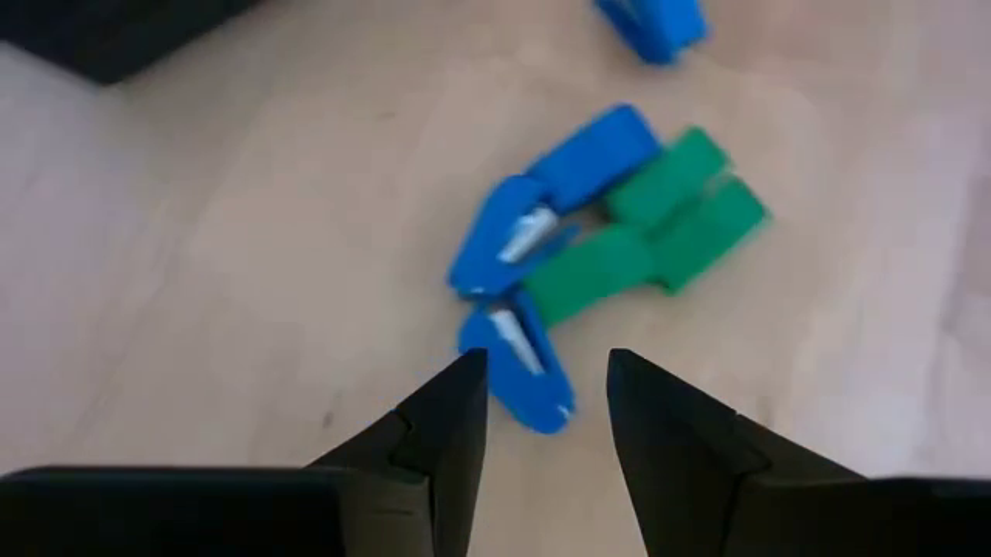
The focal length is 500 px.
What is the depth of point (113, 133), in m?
0.151
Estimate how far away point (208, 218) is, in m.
0.151
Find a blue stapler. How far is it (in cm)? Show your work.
Pixel: (504, 330)
Edge pixels: (487, 309), (547, 434)
Apparent size = √((547 − 487)² + (434 − 309)²) = 139 px
Physical size ≈ 3.9 cm
Depth = focal length × physical size / apparent size = 500 × 3.9 / 139 = 14.0 cm
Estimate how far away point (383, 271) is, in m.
0.155
